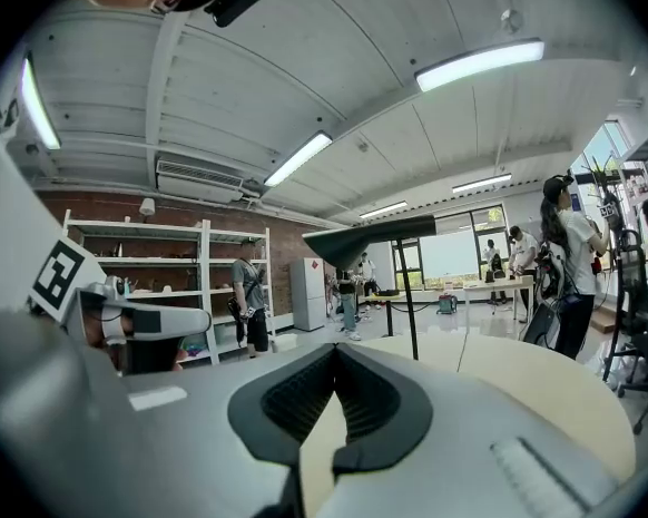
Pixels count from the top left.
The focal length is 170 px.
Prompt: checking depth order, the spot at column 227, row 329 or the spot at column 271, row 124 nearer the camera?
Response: The spot at column 271, row 124 is closer to the camera.

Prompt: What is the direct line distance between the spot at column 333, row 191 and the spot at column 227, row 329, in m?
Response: About 3.12 metres apart.

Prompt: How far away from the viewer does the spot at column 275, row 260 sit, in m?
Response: 3.38 metres from the camera.

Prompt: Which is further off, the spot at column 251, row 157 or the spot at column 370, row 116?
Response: The spot at column 251, row 157, I'd say.

